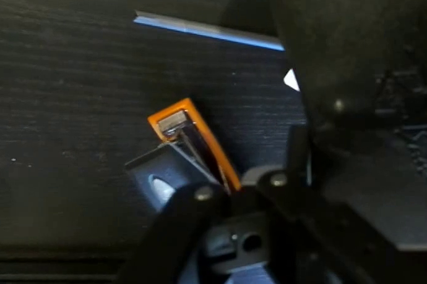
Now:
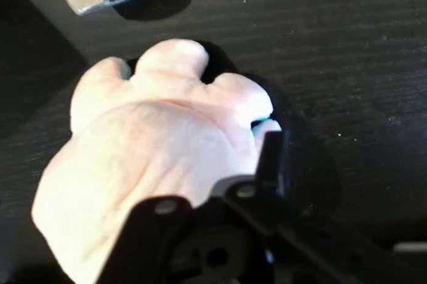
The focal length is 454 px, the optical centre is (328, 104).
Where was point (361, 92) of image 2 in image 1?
[37, 125]
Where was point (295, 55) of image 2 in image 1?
out of view
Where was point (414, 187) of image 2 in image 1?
[87, 215]
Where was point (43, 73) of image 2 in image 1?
out of view
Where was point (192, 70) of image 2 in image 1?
out of view
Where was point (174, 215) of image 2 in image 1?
on the gripper
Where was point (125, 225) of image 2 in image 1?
on the gripper
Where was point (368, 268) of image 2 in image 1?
on the gripper
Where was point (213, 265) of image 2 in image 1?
on the gripper
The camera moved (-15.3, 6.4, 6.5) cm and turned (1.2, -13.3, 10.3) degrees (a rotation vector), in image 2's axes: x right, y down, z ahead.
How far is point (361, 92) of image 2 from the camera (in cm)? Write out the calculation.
Match in image 1: (37, 125)
Lens distortion: small
Without the rotation = (37, 125) rotated by (-1.2, 13.3, -10.3) degrees = (176, 169)
Shift in x = 176 - 361 = -185 px
Pixels from centre = 176 - 328 = -152 px
Depth = (focal length * move right - pixels from centre * move ahead) / shift = (454 * (-15.3) - (-152) * 6.5) / (-185) = (-6946.2 - (-988)) / (-185) = -5958.2 / (-185) = 32.2 cm
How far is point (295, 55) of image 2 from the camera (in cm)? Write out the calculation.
Match in image 1: out of view, so can't triangulate
Depth by eye ~ 31.8 cm
